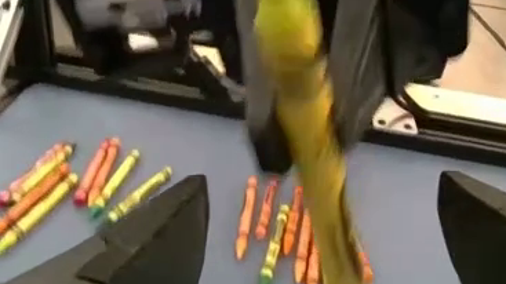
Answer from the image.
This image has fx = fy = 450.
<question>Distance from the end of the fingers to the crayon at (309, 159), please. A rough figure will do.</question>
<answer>approx. 3 cm</answer>
